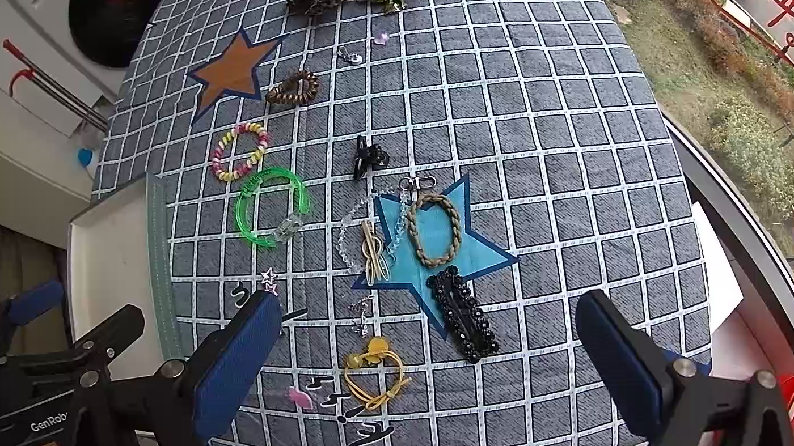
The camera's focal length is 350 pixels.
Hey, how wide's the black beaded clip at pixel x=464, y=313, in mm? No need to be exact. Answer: ~32 millimeters
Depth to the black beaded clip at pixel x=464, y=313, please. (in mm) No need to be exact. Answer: ~268 millimeters
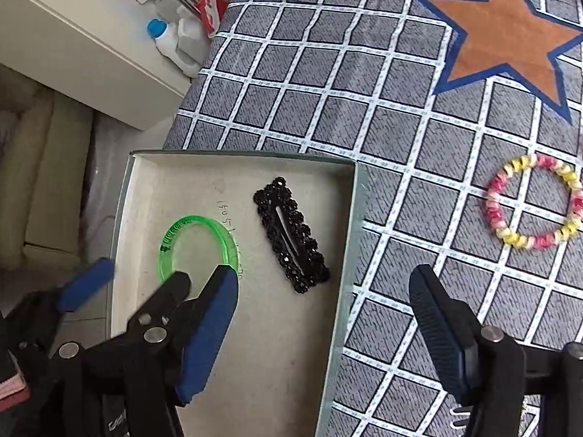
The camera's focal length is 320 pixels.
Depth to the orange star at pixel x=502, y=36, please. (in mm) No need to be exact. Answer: ~202 millimeters
